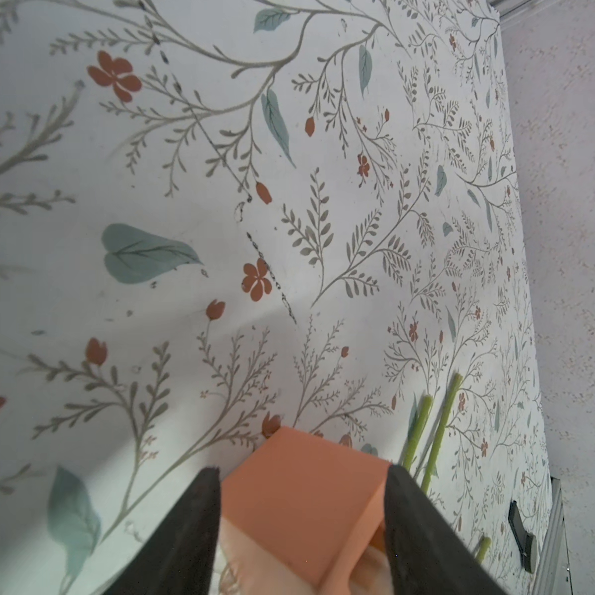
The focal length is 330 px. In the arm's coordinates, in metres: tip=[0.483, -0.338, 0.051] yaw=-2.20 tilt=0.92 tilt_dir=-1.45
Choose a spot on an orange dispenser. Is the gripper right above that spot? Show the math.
Orange dispenser: at (319, 544)
Spot straight below the gripper: (229, 445)
Gap right in the image ≈ -0.002 m
Gap up in the image ≈ -0.013 m
Image right, in the arm's axes = (cos(yaw), sin(yaw)) = (cos(-2.20), sin(-2.20)) = (-0.589, -0.808)
Image up, in the arm's axes = (-sin(yaw), cos(yaw)) = (0.808, -0.589)
Move = gap right × image right + gap up × image up = -0.002 × (-0.589, -0.808) + (-0.013) × (0.808, -0.589) = (-0.009, 0.009) m
Goal = tip + move = (0.483, -0.338) + (-0.009, 0.009) = (0.474, -0.329) m
Distance to move = √((-0.009)² + 0.009²) = 0.013 m
Lined up (within 0.02 m)? 0.013 < 0.02, so yes
